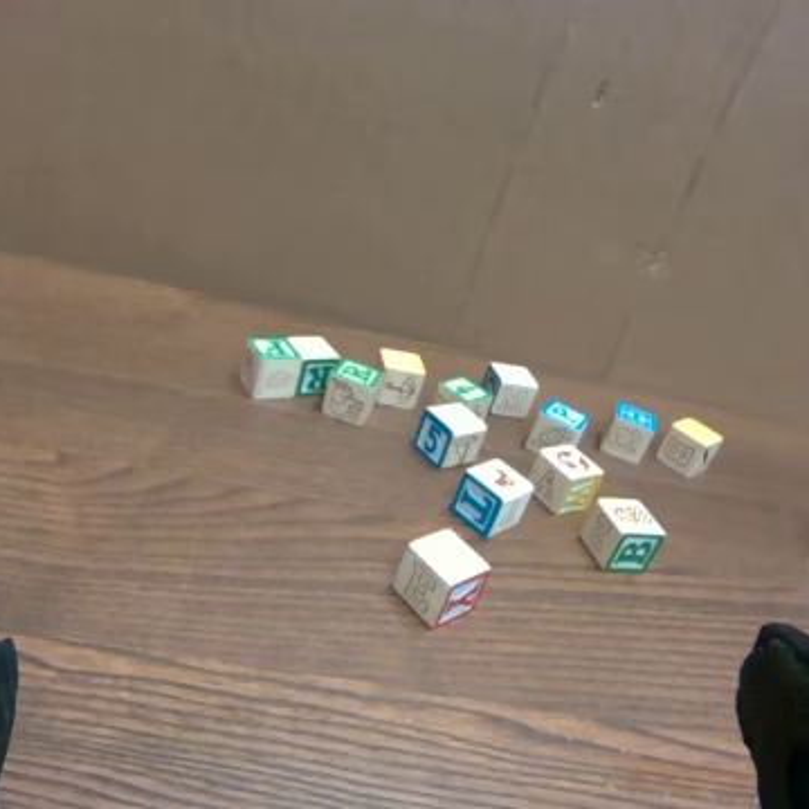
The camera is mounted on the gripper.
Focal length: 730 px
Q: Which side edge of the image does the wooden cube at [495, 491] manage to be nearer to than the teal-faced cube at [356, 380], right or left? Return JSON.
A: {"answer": "right"}
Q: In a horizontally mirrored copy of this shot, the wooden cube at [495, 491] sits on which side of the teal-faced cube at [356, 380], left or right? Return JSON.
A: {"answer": "left"}
